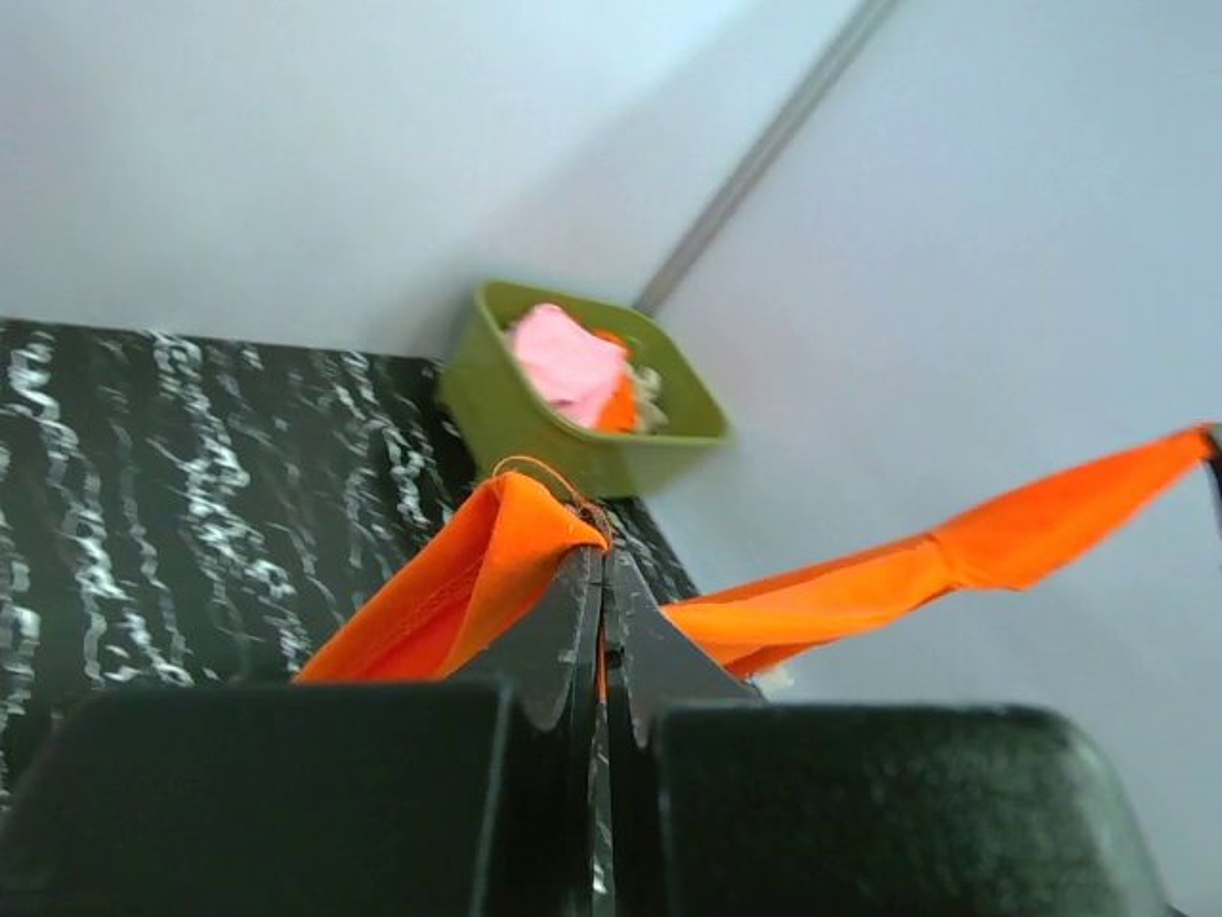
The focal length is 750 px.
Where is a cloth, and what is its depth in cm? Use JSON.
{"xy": [575, 367], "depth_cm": 97.0}
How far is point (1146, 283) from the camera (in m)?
0.738
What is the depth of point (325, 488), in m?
0.800
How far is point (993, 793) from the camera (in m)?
0.031
